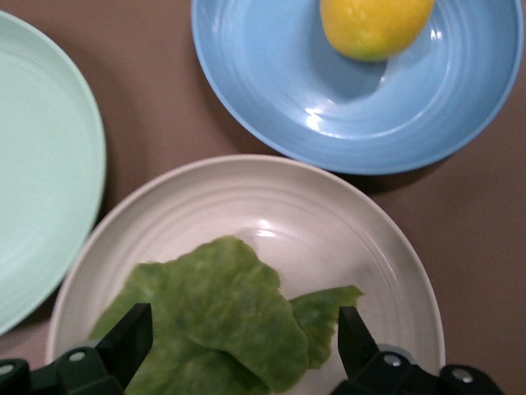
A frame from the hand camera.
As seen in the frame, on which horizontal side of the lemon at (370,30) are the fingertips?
left
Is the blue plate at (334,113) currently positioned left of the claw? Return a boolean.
False
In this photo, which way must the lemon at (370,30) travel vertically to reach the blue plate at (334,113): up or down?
down
